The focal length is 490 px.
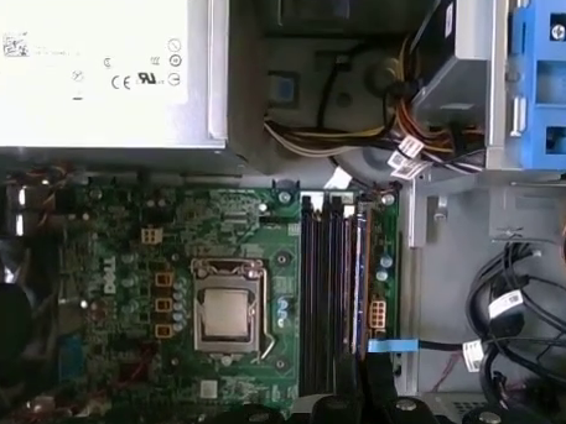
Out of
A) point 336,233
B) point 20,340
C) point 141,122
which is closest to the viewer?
point 141,122

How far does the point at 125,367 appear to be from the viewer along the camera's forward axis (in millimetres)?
355

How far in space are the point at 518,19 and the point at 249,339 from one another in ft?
0.834

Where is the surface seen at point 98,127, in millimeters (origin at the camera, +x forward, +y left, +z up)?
(208, 75, 34)

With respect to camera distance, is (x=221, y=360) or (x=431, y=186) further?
(x=221, y=360)

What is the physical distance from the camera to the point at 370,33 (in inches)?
13.30

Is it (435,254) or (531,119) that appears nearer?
(531,119)

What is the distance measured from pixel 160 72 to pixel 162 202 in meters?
0.149

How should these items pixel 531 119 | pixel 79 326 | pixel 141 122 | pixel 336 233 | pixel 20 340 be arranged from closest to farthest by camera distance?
1. pixel 531 119
2. pixel 141 122
3. pixel 20 340
4. pixel 336 233
5. pixel 79 326

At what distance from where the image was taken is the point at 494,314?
0.309m

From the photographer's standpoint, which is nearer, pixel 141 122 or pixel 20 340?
pixel 141 122

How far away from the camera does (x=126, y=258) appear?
346 mm

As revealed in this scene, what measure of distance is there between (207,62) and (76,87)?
0.178 feet

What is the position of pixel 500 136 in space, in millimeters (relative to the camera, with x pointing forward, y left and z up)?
(190, -87, 30)

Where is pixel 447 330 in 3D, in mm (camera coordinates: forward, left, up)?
(353, -123, -89)

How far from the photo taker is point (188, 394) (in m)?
0.352

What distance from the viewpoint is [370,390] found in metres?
0.131

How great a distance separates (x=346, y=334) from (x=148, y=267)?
0.147 metres

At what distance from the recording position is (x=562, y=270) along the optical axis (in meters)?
0.343

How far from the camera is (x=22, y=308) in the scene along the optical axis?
27.4 centimetres

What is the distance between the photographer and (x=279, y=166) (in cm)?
35.5

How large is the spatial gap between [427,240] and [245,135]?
170 millimetres

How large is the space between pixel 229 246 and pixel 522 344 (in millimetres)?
221
